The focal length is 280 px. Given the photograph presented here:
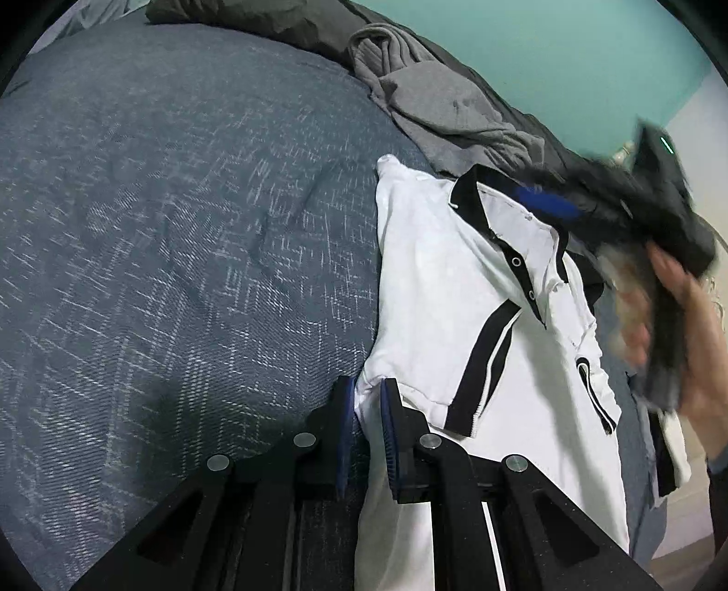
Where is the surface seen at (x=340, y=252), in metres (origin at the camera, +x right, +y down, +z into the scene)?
(-0.014, -0.026, 0.167)

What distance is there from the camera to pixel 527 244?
334 millimetres

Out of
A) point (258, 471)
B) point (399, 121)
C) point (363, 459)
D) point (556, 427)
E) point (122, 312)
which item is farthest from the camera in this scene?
point (399, 121)

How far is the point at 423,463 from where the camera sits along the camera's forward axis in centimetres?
7.1

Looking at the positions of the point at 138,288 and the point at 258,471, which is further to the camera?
the point at 138,288

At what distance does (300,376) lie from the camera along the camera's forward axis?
0.11 m

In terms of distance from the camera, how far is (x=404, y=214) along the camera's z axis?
0.22 meters

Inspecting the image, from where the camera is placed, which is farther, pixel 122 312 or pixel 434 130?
pixel 434 130

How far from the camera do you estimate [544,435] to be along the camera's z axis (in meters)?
0.18

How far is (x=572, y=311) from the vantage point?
1.173 ft

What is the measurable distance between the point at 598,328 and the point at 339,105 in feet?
2.22

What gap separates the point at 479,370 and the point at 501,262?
16.7 cm

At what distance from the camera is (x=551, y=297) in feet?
1.06

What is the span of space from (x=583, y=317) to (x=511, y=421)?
33.7 cm

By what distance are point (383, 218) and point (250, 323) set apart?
13.2 cm

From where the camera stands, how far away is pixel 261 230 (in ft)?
0.47

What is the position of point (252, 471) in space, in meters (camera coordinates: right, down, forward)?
(-0.031, 0.048, 0.063)

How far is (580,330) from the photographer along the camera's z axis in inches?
13.85

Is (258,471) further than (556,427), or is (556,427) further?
(556,427)

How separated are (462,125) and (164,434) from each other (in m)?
0.51

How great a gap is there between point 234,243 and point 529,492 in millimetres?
153

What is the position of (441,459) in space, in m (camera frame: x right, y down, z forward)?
(0.022, 0.045, 0.067)

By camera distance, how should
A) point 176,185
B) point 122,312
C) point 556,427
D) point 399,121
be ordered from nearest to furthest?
1. point 122,312
2. point 176,185
3. point 556,427
4. point 399,121
